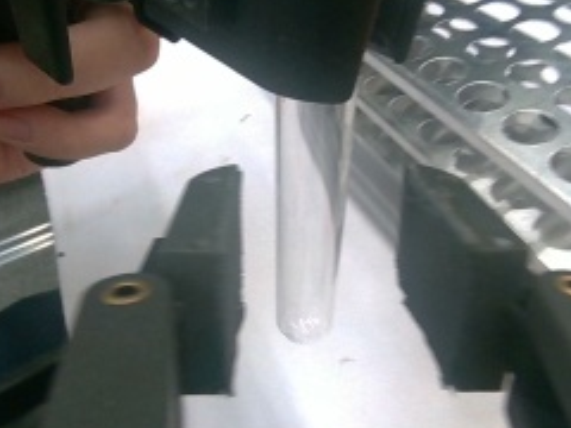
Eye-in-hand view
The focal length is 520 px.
- the spot at column 174, row 98 depth estimate: 360 mm
- depth to the spot at column 91, row 148: 166 mm
- camera distance the spot at column 143, row 79 minus the spot at column 72, row 93: 236 mm
- camera depth of the spot at column 515, row 250: 75 mm
- estimated depth of the spot at column 431, row 412: 188 mm
- the spot at column 517, row 286 distance to camera: 76 mm
